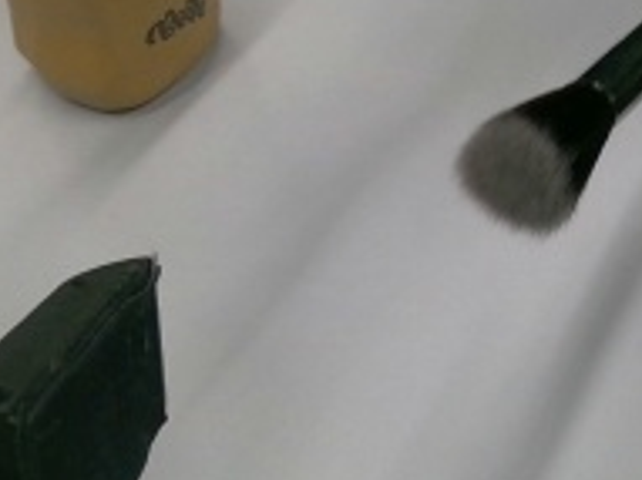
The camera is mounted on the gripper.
Find the real distance, not the image one, between pixel (277, 307) and pixel (626, 99). Give it in cm.
Answer:
14.0 cm.
How far would I have to move to get from pixel (364, 266) to pixel (78, 370) in a straight line (cm)?
Answer:
19.1 cm.
What is the depth value of pixel (626, 99) (cm)?
Answer:
15.0 cm.
camera to pixel (327, 162) distance pls
Give it in cm.
Answer:
28.8 cm.
If I'm looking through this camera, how far away is pixel (78, 370) (cm)?
Answer:
7.5 cm.
I need to know which of pixel (388, 370) and pixel (247, 196) is farther from the camera.
Answer:
Pixel (247, 196).
Guess how far pixel (277, 307) is from the lens. Give it in cm.
Answer:
25.3 cm.
What's the distance to pixel (364, 266) from the camera position (cm)?
Answer:
26.2 cm.
